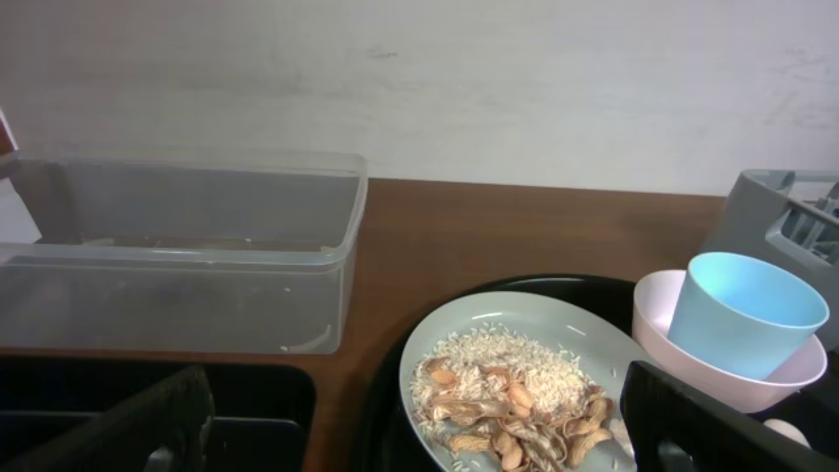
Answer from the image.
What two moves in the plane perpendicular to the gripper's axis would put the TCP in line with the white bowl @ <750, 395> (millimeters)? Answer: Right 214 millimeters and down 140 millimeters.
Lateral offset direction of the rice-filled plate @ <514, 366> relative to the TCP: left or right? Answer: Right.
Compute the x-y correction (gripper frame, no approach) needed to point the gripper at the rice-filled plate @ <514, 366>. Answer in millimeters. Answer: Right 64 millimeters and down 132 millimeters.
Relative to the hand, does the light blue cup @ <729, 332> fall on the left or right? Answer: Right.
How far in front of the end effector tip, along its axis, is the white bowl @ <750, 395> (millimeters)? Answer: Approx. 130 millimeters.
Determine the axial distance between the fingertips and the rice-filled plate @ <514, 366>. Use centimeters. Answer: Approx. 14.8 centimeters.
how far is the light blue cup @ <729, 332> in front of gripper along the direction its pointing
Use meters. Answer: Approx. 0.140 meters.
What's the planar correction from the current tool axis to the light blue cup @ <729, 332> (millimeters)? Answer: Right 194 millimeters and down 97 millimeters.
